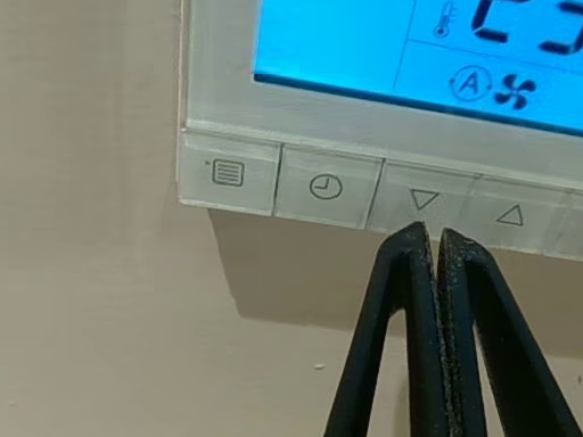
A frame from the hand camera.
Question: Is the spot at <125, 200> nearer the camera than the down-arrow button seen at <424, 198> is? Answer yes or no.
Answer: No

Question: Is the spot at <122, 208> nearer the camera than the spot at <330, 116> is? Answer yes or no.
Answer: No

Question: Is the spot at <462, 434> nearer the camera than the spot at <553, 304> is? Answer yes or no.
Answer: Yes

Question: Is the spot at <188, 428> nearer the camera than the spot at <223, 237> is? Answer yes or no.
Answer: No

